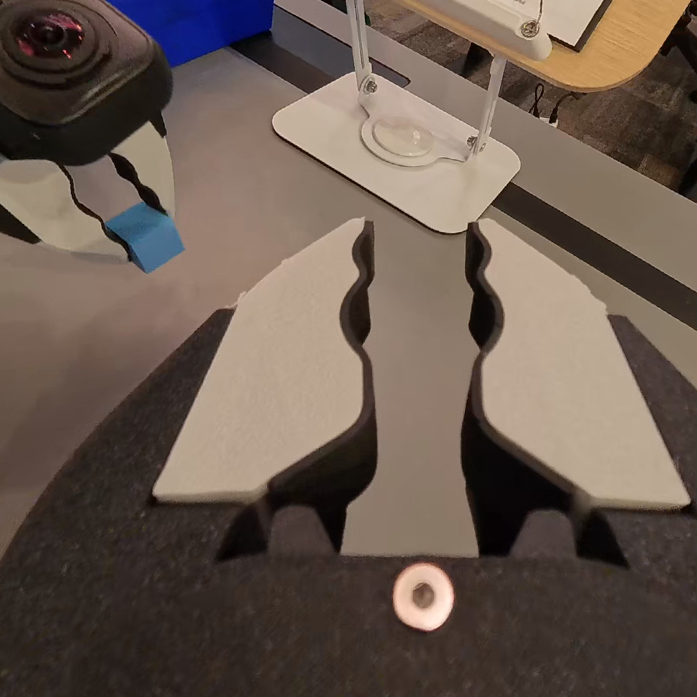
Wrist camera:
Query: Let me know the depth of point (325, 375).
1) 16 cm 2) 8 cm 3) 2 cm 4) 4 cm
Result: 2
Query: From this vantage point, how far off is point (154, 507)?
1) 7 cm 2) 2 cm 3) 1 cm 4) 3 cm
Result: 1
Query: I want to know how far point (587, 447) is from point (320, 306).
1) 12 cm 2) 5 cm 3) 1 cm 4) 2 cm
Result: 2
Query: what is distance of point (117, 340) to the camera
1) 48 cm 2) 34 cm 3) 68 cm 4) 24 cm
Result: 2
Query: Point (227, 501) and point (264, 135): how much farther off is the second one?
1) 38 cm 2) 66 cm
Result: 1
Query: Which has the lower depth value, point (320, 306) or point (587, 447)?
1) point (587, 447) 2) point (320, 306)
Result: 1
Query: What's the length of the vector from point (227, 501) to point (264, 135)?
1) 22 cm 2) 45 cm
Result: 2
Query: Report the point-to-point distance between point (325, 375) and point (117, 340).
1) 29 cm 2) 14 cm
Result: 1
